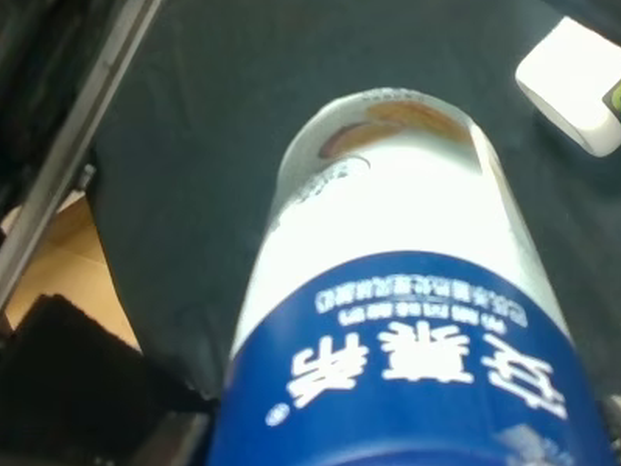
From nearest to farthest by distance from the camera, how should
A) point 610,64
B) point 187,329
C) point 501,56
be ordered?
point 610,64 < point 501,56 < point 187,329

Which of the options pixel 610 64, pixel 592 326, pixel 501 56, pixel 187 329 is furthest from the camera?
pixel 187 329

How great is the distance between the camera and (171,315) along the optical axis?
1.627 feet

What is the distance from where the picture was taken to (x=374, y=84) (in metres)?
0.474

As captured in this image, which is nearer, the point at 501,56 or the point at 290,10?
the point at 501,56

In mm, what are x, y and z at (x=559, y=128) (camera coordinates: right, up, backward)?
(114, 48, -426)

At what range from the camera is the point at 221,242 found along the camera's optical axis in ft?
1.614

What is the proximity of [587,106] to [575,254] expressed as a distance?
0.072 meters

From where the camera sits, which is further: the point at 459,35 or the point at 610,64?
the point at 459,35

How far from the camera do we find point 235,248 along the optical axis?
19.18 inches

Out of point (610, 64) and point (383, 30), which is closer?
point (610, 64)

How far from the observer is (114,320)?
51.8 centimetres

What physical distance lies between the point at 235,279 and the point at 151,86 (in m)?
0.130

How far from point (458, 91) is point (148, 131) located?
17.9 cm

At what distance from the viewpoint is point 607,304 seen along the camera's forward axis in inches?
15.98

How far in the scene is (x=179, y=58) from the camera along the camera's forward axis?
534 millimetres

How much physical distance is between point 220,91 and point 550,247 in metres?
0.200

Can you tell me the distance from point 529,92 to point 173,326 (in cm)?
21.8

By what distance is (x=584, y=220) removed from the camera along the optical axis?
16.36 inches

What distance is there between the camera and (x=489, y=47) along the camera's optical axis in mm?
450

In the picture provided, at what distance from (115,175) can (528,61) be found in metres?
0.249

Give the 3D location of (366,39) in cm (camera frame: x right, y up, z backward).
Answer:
(2.9, 9.9, -48.2)

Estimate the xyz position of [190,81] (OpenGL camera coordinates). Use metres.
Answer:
(-0.066, 0.083, -0.527)
